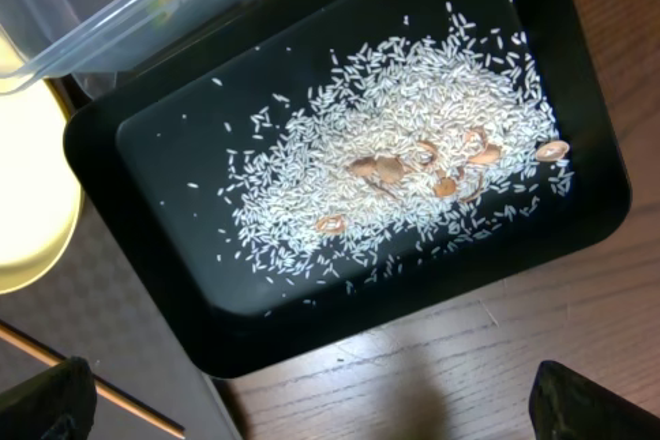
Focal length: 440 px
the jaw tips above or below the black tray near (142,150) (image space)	Below
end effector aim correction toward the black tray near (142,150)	Left by 11 cm, up by 0 cm
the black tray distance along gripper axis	21 cm
